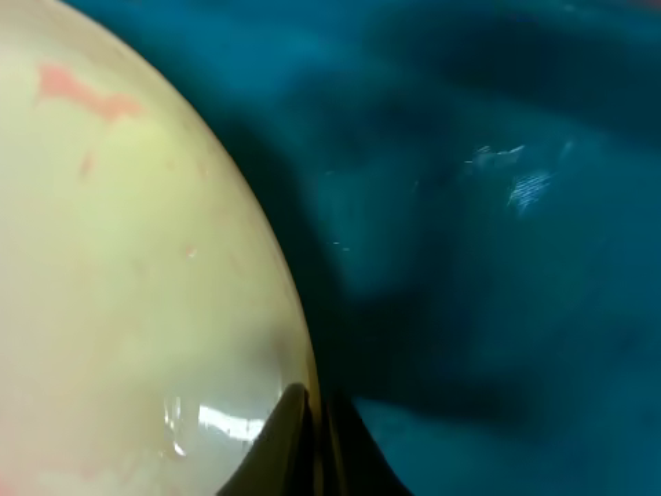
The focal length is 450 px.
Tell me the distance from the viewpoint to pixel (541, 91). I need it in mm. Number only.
88
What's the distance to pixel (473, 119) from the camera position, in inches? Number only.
3.6
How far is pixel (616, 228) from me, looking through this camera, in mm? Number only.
90
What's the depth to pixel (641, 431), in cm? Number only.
9.7
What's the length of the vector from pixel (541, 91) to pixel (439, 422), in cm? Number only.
7.4
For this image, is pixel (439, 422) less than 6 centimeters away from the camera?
No.
